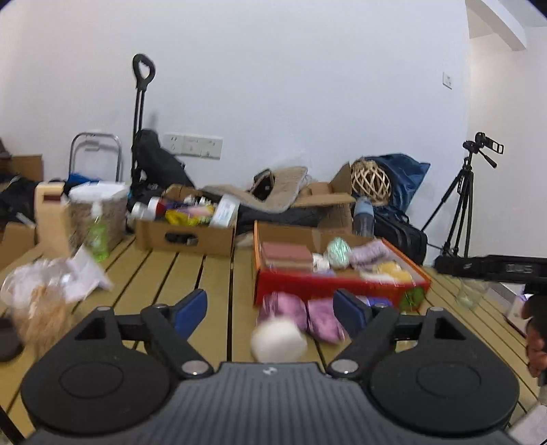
Input: Next, the distance between the slatted wooden table at (212, 274) and pixel (356, 82). A rough figure will do. Reply in plain English.
Output: About 1072 mm, straight-line.
Input: how about the tripod at (461, 205), is it farther than 400 mm from the camera
(yes/no)
Output: Yes
Input: Tell which is farther away: the slatted wooden table at (212, 274) or pixel (133, 238). Reply in plain English.
Output: The more distant is pixel (133, 238).
Input: How far into the scene is pixel (247, 282), counting from the camera? A rough figure will do. Reply in plain English.
Output: It's 457 mm away.
Input: does pixel (269, 254) exceed 230 mm in distance from the camera
(yes/no)
Output: Yes
Input: Going by depth from the camera, is pixel (356, 82) the nearer one relative to pixel (74, 281)? (yes/no)
Output: No
Input: depth from camera for pixel (329, 55)
A rough figure will do. Reply in plain English.
Output: 948 mm from the camera.
Input: What distance is there between the tripod at (461, 205) and pixel (74, 281)? A rough figure will do. Reply in plain English.
Output: Around 1459 mm, point to point.
